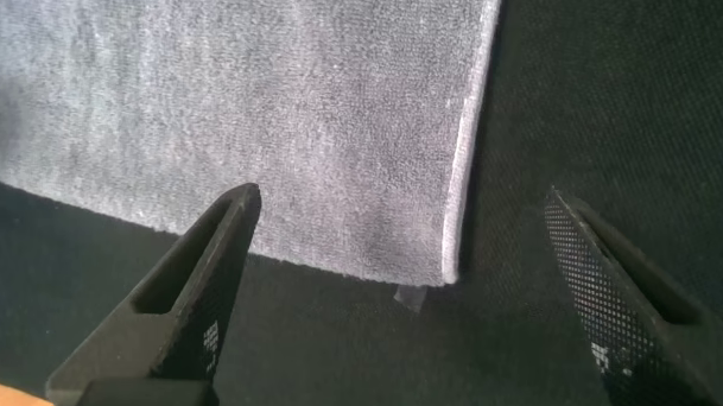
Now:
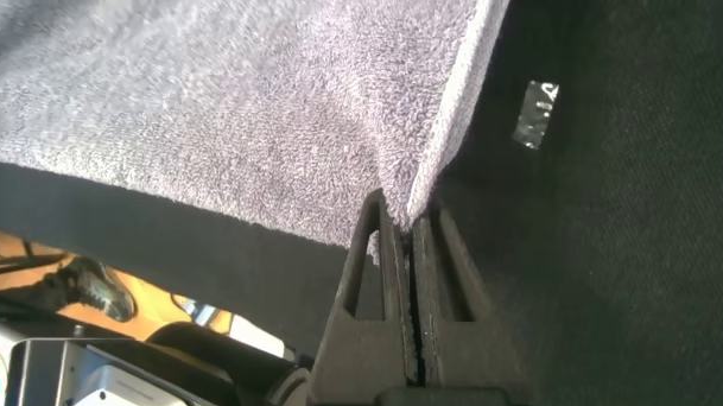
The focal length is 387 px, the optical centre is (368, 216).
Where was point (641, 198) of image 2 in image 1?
[522, 365]
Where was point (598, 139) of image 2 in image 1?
[481, 309]
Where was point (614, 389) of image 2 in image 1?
out of view
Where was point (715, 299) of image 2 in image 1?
out of view
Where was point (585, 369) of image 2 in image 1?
out of view
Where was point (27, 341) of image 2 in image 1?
out of view
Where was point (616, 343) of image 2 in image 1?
out of view
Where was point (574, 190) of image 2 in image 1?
[461, 353]
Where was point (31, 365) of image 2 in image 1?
out of view
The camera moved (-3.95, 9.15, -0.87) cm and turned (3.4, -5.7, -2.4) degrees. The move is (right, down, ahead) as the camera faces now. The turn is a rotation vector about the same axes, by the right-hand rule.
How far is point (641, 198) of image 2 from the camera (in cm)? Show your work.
Same point in image 1: (522, 365)
Lens distortion: small
Without the rotation = (522, 365) rotated by (-3.4, 5.7, 2.4) degrees = (566, 407)
Shift in y = 407 − 198 = 209 px
Pixels from centre = 407 − 216 = 191 px
Depth = (focal length × move down − pixels from centre × move ahead) ÷ shift = (387 × 9.15 − 191 × (-0.87)) ÷ 209 = (3541.05 − (-166.17)) ÷ 209 = 3707.22 ÷ 209 = 17.7 cm
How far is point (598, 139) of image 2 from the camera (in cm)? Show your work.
Same point in image 1: (481, 309)
Lens distortion: small
Without the rotation = (481, 309) rotated by (-3.4, 5.7, 2.4) degrees = (522, 343)
Shift in y = 343 − 139 = 204 px
Pixels from centre = 343 − 216 = 127 px
Depth = (focal length × move down − pixels from centre × move ahead) ÷ shift = (387 × 9.15 − 127 × (-0.87)) ÷ 204 = (3541.05 − (-110.49)) ÷ 204 = 3651.54 ÷ 204 = 17.9 cm
